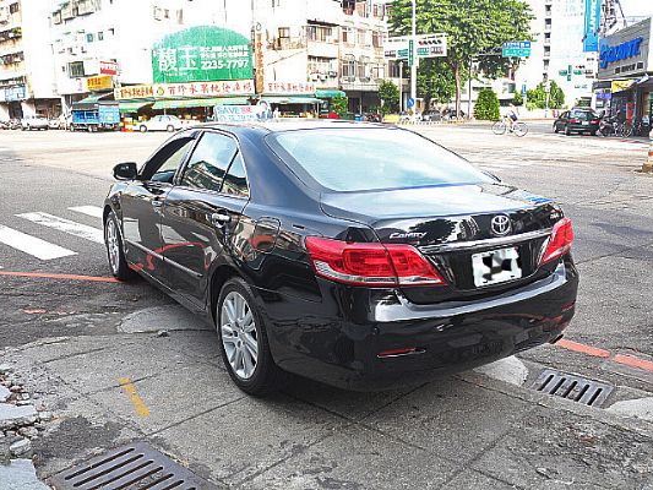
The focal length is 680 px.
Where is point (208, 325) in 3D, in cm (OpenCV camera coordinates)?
(-80, 55, 464)

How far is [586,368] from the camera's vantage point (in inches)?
171

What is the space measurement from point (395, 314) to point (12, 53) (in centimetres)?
8844

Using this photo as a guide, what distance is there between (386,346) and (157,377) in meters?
1.71

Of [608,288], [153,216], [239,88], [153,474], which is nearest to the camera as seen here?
[153,474]

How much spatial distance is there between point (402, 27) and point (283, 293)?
6442cm

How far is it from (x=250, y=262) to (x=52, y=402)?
1379 millimetres

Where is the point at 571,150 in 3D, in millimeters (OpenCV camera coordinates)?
(9298, -3603, 25467)

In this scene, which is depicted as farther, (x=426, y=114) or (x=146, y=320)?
(x=426, y=114)

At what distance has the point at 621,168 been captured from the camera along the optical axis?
1798 centimetres

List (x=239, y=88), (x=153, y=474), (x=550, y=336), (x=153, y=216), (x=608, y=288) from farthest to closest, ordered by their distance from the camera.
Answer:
(x=239, y=88), (x=608, y=288), (x=153, y=216), (x=550, y=336), (x=153, y=474)

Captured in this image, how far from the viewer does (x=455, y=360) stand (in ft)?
10.5

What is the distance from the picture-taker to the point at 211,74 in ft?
207

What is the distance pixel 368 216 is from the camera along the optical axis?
10.4ft

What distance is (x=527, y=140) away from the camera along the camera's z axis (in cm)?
3218

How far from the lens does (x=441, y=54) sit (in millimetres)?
53041

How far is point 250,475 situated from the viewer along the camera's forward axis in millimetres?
3025

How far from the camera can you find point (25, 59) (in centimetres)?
7748

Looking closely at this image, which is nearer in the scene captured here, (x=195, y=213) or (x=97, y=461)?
(x=97, y=461)

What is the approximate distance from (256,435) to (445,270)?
1254 millimetres

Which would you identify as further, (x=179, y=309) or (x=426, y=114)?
(x=426, y=114)

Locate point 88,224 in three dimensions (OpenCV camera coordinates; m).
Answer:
(-3.35, -0.29, 9.62)

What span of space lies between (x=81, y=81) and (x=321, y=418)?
7182 centimetres
